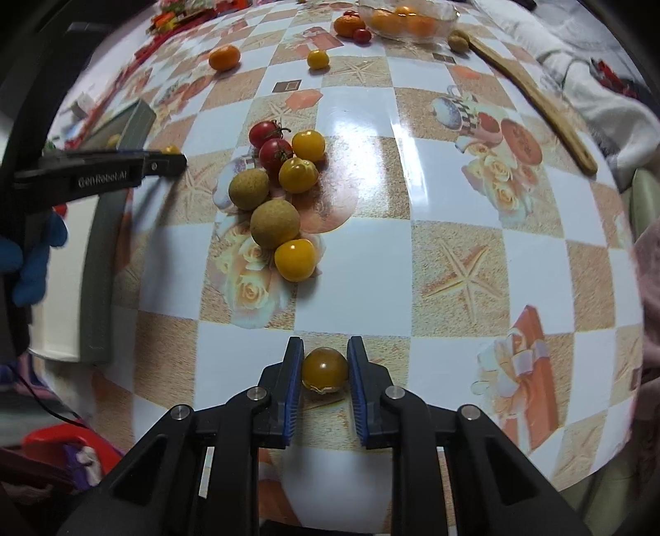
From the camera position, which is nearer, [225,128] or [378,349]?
[378,349]

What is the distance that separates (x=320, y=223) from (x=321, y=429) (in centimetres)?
11.8

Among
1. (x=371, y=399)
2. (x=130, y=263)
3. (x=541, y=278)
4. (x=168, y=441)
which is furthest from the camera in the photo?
(x=130, y=263)

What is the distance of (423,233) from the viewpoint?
13.7 centimetres

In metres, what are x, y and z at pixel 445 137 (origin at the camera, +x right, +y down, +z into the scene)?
(0.088, -0.104, 0.148)

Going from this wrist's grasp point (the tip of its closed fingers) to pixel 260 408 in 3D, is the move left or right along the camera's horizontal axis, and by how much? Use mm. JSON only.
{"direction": "left", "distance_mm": 21}

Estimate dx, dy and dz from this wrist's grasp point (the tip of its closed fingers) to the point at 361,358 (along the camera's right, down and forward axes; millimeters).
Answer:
(14, -6, -32)

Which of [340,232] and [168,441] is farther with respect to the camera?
[340,232]

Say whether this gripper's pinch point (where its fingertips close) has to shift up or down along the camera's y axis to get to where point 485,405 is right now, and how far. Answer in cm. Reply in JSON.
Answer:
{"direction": "down", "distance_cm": 3.5}

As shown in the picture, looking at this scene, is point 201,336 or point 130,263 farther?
point 130,263

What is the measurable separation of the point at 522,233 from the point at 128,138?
360 millimetres

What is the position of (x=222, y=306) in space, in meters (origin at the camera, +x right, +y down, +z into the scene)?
(-0.061, 0.015, 0.146)

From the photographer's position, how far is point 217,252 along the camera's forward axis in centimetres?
15.4

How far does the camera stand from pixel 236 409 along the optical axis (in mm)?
66

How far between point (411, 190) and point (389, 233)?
3.4cm

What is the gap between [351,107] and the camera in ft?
0.539

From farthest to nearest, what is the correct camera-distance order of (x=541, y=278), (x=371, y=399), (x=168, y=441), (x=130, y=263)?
1. (x=130, y=263)
2. (x=541, y=278)
3. (x=371, y=399)
4. (x=168, y=441)

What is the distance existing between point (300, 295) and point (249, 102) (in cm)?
18.8

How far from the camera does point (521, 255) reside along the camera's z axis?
124 mm

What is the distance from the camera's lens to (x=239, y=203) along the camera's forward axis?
0.143 meters

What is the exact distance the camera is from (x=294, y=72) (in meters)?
0.187

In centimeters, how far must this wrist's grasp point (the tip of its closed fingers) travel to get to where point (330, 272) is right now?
4.3

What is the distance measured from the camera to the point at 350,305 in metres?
0.135

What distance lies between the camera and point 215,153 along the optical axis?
6.88 inches

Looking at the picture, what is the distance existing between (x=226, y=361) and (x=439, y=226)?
14.9 centimetres

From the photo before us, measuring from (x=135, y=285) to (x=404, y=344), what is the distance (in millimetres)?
198

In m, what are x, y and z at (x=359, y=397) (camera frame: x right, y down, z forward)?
(0.011, 0.038, 0.076)
